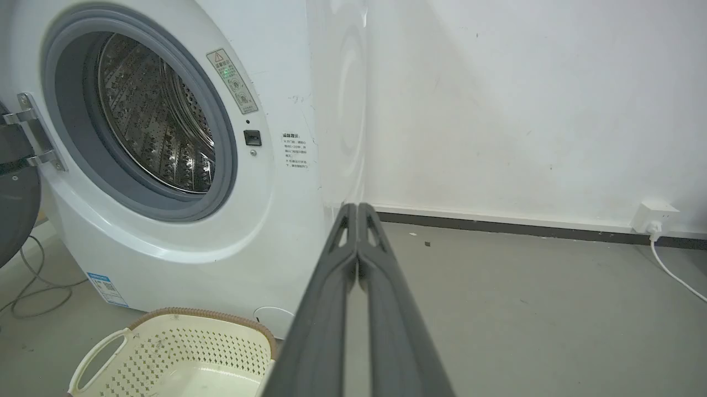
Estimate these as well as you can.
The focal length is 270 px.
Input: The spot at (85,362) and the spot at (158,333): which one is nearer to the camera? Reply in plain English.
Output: In this photo, of the spot at (85,362) and the spot at (158,333), the one closer to the camera is the spot at (85,362).
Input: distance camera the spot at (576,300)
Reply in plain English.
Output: The photo places the spot at (576,300) at a depth of 0.691 m.
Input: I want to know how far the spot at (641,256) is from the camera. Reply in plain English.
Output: The range from the camera to the spot at (641,256) is 0.811 m.
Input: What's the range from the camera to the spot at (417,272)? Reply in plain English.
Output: The distance from the camera to the spot at (417,272) is 0.793 m.
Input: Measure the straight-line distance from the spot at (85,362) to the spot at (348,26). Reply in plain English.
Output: Between the spot at (85,362) and the spot at (348,26), the distance is 0.696 m.
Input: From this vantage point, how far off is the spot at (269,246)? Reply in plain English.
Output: Measured from the camera, the spot at (269,246) is 0.448 m away.
